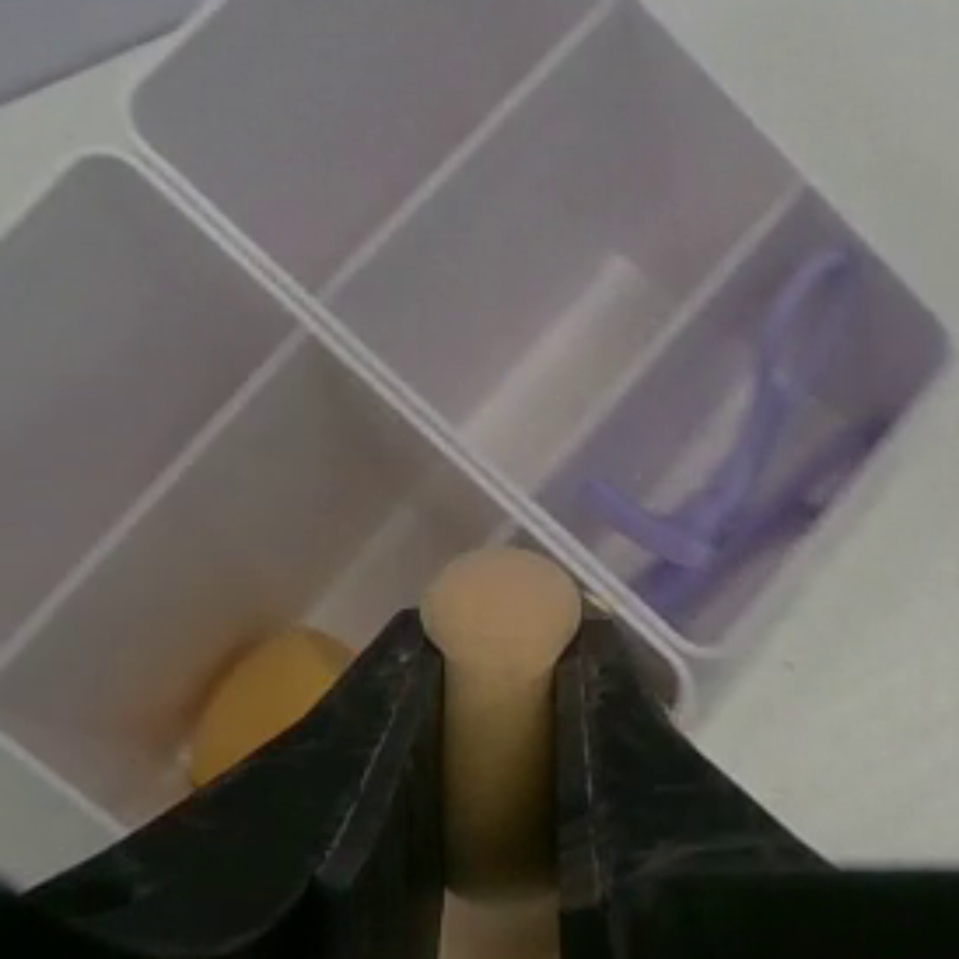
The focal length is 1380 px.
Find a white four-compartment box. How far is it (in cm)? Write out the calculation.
Pixel: (439, 271)
Edges: (53, 776), (709, 82)
Apparent size = √((709 − 53)² + (776 − 82)²) = 955 px
Physical size ≈ 19.3 cm
Distance from the camera = focal length × physical size / apparent size = 1380 × 19.3 / 955 = 27.9 cm
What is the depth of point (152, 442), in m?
0.32
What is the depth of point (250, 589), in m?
0.32
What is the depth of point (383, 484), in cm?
33.1
